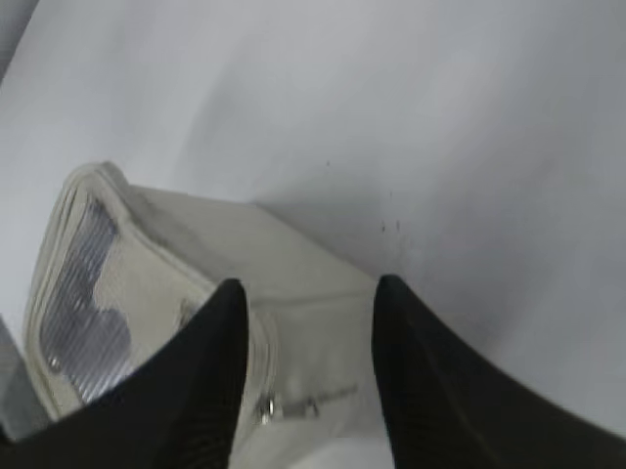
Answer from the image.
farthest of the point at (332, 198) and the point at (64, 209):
point at (332, 198)
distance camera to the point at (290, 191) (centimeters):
38
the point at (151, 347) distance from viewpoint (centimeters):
23
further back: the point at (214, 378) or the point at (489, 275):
point at (489, 275)
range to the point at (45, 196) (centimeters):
60
